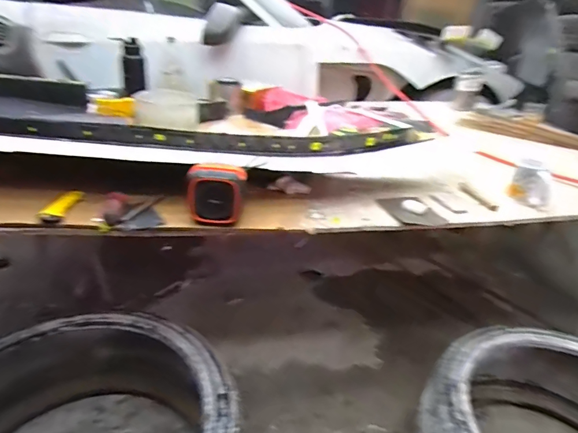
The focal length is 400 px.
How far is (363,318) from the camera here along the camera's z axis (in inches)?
53.52

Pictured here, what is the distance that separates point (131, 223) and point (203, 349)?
31.9 centimetres

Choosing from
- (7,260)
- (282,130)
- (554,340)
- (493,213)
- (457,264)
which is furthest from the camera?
(457,264)

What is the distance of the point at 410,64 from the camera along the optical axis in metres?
2.02

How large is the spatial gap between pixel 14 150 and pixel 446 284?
5.054ft

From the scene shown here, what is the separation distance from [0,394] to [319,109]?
3.791 feet

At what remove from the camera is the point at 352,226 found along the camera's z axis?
82.6cm

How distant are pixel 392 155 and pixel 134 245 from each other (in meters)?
0.97

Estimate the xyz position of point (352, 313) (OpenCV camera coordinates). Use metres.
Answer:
(0.222, 0.339, 1.385)

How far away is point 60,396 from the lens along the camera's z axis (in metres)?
0.96

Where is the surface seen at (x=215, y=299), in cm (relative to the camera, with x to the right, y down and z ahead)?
(-28.4, 32.0, 153.4)

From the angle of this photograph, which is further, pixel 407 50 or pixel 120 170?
pixel 407 50

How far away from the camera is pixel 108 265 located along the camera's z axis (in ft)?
4.54

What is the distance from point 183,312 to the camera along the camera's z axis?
150.7 centimetres

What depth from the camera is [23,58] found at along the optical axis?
4.983 ft

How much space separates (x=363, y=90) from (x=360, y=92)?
34 millimetres

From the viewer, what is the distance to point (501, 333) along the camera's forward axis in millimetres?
1016

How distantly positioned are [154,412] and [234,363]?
0.24 metres

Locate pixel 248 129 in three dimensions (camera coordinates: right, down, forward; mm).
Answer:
(-137, -291, 1333)

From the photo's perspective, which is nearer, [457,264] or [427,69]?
[457,264]

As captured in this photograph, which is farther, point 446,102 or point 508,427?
point 446,102

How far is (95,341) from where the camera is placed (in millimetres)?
945

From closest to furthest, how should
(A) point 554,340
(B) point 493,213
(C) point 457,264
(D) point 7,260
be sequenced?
(B) point 493,213
(A) point 554,340
(D) point 7,260
(C) point 457,264
